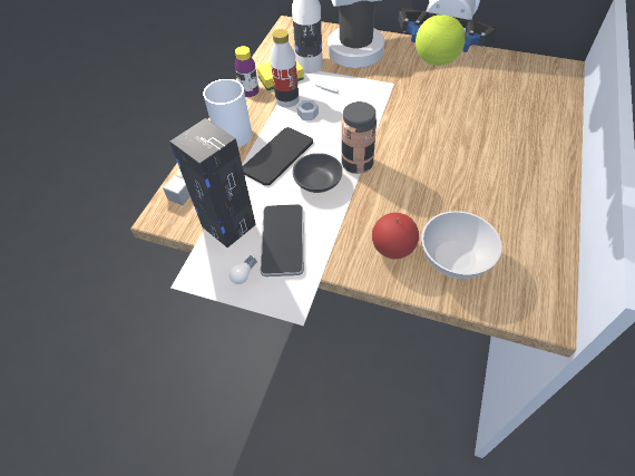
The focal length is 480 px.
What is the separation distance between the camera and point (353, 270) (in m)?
0.770

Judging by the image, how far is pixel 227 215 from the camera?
0.755 m

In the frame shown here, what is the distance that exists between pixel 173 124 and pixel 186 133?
1.380m

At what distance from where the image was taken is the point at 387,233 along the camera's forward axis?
73.3cm

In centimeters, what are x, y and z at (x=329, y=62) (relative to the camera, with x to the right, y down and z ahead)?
(2.7, -40.4, 110.6)

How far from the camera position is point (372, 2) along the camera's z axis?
100.9 centimetres

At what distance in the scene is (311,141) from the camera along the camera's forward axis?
3.084 feet

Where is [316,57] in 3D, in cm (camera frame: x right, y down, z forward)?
(-0.1, -39.9, 105.8)

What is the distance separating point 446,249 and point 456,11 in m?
0.353

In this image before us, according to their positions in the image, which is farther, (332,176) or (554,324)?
(332,176)

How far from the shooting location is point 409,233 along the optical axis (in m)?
0.732

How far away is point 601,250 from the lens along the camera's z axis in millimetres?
681

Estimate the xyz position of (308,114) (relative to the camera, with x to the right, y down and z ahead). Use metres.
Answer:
(-0.019, -0.252, 0.977)

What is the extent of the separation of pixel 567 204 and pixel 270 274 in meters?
0.531

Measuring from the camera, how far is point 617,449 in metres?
1.175

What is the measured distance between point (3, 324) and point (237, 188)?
1.138 meters

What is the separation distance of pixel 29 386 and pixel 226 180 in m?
1.039

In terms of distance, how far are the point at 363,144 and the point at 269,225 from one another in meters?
0.216

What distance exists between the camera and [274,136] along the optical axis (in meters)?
0.964
